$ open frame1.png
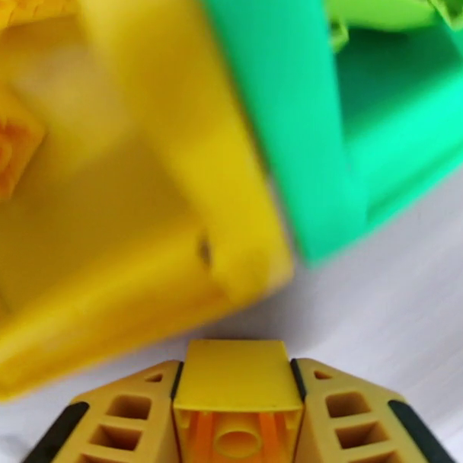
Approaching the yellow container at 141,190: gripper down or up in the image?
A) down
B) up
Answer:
B)
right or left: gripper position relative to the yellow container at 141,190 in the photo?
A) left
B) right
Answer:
B)
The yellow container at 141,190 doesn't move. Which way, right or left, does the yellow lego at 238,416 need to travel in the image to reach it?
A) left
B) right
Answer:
A)
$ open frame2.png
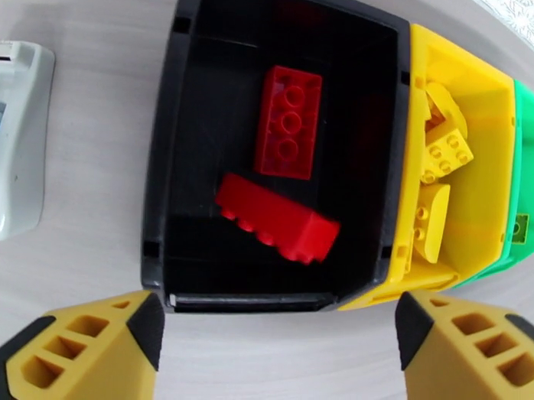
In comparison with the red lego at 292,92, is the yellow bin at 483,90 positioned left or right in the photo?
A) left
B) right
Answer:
B)
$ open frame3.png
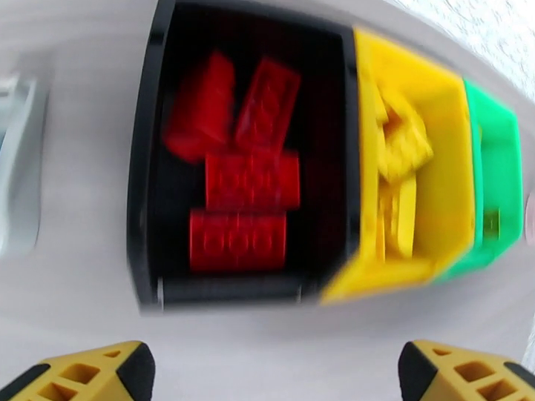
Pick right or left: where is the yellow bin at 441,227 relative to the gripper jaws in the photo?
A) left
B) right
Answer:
B)
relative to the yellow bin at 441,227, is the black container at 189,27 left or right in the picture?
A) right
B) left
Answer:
B)
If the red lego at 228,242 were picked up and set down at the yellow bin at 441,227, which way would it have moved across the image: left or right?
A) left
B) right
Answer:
B)
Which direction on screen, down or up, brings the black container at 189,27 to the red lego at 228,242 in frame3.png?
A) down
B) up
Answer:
A)
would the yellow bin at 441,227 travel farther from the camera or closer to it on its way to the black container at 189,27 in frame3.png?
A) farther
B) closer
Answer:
B)
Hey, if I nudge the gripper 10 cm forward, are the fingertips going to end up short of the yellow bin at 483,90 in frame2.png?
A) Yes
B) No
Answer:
A)
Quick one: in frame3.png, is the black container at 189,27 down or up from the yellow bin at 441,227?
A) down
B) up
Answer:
B)
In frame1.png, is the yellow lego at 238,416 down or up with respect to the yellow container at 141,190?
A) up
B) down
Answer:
B)
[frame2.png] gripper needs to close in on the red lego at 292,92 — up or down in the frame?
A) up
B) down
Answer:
A)
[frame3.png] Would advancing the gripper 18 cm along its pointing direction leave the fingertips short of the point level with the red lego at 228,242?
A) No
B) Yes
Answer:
A)
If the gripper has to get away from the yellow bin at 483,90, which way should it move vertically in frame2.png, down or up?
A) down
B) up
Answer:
A)
